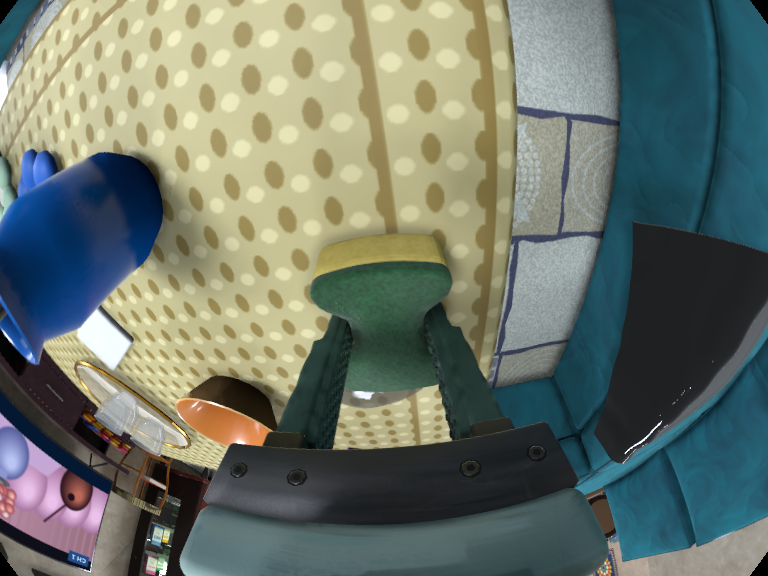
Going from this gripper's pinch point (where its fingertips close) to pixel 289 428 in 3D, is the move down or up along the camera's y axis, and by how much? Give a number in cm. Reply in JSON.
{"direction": "down", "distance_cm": 2.6}

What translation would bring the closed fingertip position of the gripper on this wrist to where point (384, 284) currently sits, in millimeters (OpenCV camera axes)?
(-2, -18, -47)

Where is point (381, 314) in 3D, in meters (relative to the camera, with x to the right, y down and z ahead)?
(-0.001, 0.012, 0.131)

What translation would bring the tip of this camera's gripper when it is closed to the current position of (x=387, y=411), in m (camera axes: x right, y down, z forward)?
(0.001, 0.100, 0.082)

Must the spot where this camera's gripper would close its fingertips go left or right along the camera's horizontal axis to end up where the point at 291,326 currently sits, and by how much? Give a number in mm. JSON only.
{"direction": "left", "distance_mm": 64}

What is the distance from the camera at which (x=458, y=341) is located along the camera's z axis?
0.375 feet

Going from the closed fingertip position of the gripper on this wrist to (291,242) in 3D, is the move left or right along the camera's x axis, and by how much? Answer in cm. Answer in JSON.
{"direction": "left", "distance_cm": 5.2}

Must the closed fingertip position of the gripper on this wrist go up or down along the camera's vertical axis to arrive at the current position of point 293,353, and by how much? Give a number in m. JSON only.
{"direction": "down", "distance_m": 0.032}

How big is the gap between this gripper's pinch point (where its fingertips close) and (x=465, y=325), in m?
0.055

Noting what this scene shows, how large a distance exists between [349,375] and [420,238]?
91 millimetres

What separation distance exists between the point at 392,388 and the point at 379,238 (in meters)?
0.096

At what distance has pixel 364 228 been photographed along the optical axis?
0.140m

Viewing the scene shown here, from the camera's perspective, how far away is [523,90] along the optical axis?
0.409 m

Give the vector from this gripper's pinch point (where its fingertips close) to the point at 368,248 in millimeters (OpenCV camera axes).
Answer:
(-9, -35, -38)

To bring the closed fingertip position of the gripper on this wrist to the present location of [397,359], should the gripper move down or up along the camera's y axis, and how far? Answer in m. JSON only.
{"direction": "down", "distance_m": 0.023}

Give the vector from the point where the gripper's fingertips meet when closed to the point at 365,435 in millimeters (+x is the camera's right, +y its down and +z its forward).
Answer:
(-23, 148, 116)

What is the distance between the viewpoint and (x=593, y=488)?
3.105 ft

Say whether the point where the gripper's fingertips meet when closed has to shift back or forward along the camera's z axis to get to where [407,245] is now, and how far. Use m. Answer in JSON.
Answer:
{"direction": "back", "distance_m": 0.038}

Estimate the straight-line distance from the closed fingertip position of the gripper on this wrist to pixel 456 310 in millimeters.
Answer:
44

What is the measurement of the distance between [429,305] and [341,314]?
0.140 ft
